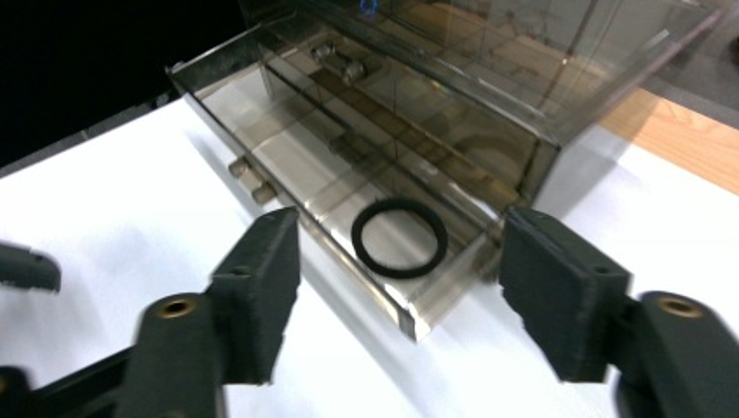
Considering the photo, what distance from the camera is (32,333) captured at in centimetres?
20.8

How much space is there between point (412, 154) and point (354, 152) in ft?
0.205

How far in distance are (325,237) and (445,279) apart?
53mm

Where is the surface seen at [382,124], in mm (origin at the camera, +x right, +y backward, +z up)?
(7, -207, 46)

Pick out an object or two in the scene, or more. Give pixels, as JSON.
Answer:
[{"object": "black rubber ring", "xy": [400, 237]}]

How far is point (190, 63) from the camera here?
0.255 m

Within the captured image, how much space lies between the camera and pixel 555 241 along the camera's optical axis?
8.1cm

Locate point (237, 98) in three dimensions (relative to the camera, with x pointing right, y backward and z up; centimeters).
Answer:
(-11.4, -32.8, 9.6)

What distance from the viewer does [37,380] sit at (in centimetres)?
19.2

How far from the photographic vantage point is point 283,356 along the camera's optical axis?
19.3 centimetres

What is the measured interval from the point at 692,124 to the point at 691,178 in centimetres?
8.8

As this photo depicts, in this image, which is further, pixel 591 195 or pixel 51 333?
pixel 591 195

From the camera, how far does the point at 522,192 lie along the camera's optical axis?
14.9 cm

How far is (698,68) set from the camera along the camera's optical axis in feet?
4.233

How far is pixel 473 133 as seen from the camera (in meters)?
0.154

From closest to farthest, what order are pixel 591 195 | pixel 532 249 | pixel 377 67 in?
pixel 532 249 → pixel 377 67 → pixel 591 195

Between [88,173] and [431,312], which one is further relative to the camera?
[88,173]

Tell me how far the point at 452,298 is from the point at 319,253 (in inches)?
3.71
